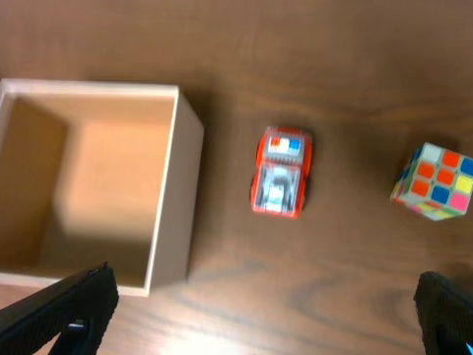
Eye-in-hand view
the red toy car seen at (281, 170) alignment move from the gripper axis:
Right 1.6 cm and down 5.2 cm.
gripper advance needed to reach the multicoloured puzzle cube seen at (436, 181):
20.8 cm.
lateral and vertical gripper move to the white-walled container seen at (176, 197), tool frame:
Left 8.8 cm and down 8.1 cm.
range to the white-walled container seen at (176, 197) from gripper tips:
24.1 cm.
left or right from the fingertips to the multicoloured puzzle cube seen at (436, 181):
Right.
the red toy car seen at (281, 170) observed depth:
31.0 cm.
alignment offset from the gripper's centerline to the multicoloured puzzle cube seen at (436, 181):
Right 16.6 cm and down 6.2 cm.
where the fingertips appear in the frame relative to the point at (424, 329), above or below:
Above.
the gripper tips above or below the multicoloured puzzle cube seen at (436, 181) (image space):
Below.
